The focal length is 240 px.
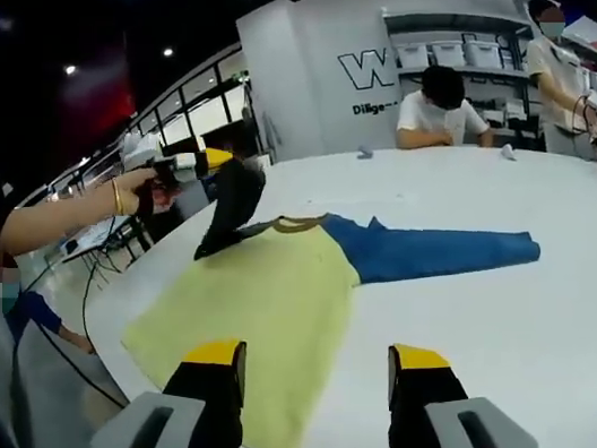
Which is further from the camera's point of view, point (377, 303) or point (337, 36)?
point (337, 36)

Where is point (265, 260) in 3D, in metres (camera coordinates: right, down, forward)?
(-0.061, 0.067, 0.431)

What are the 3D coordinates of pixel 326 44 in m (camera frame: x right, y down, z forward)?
(0.295, -2.121, 2.215)

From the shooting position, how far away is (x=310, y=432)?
151mm

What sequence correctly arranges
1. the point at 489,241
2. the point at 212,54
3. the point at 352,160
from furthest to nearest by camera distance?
the point at 212,54, the point at 352,160, the point at 489,241

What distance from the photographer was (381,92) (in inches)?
90.25

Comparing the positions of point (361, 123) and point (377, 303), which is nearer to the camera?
point (377, 303)

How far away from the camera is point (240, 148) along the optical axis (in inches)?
106.68

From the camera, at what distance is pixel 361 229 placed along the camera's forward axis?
43.5cm

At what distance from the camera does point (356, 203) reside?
22.31 inches

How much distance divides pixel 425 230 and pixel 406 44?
6.893ft

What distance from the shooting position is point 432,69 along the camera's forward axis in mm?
818

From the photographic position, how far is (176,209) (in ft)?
8.110

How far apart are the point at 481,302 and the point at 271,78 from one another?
291.9cm

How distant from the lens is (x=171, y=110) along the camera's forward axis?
157.48 inches

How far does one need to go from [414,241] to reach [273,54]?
284.7 centimetres

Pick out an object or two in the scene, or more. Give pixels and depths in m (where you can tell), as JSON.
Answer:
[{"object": "blue sleeve", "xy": [432, 250], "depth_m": 0.328}, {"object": "white table", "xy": [522, 327]}, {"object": "shelf rack", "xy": [466, 50]}, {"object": "garment", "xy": [262, 299], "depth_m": 0.338}]
